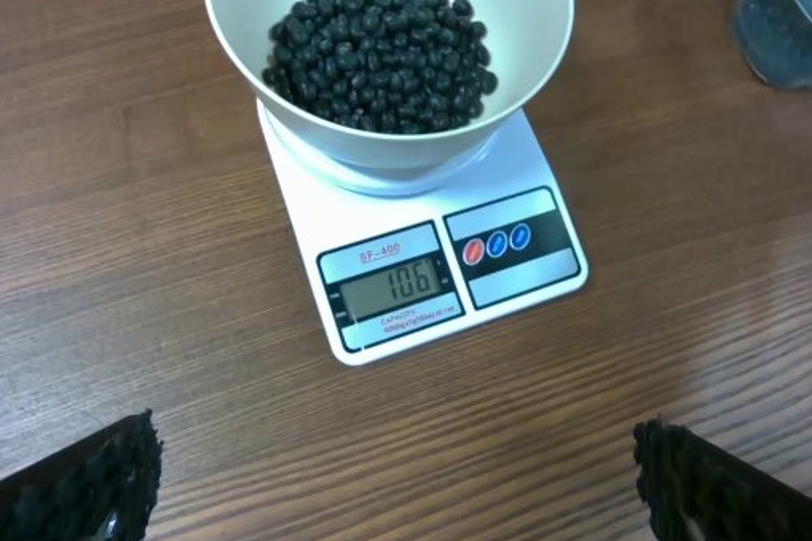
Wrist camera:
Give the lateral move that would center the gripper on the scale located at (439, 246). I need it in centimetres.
1.6 cm right or so.
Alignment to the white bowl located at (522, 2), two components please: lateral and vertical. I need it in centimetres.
6.0 cm right and 7.7 cm up, roughly.
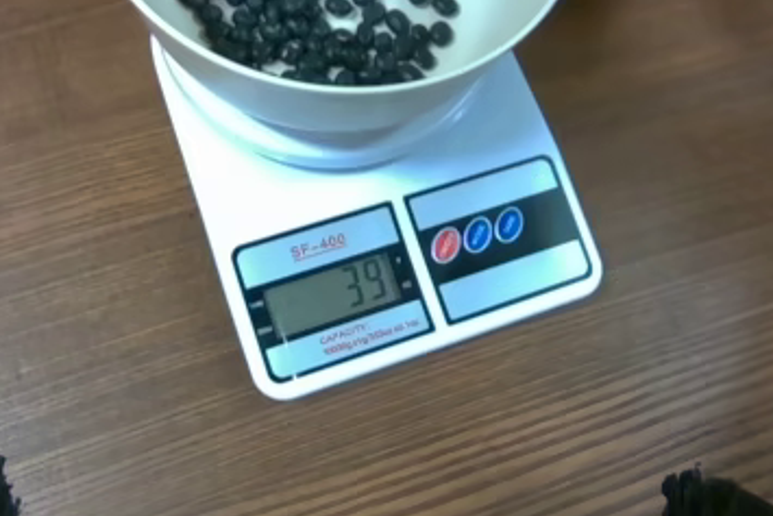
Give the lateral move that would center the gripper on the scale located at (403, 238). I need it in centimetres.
1.9 cm right or so.
